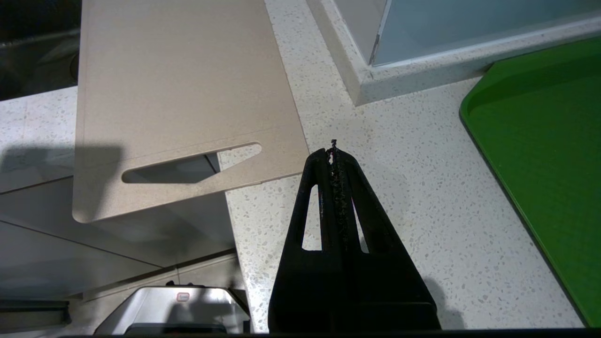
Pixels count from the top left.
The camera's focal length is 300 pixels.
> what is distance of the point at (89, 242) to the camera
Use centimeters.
59.9 centimeters
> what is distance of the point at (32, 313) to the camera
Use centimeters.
87.2 centimeters
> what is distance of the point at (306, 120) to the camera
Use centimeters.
34.6 centimeters
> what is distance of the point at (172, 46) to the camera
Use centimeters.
35.3 centimeters
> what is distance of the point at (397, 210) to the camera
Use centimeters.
30.3 centimeters
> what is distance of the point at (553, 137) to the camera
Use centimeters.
33.5 centimeters
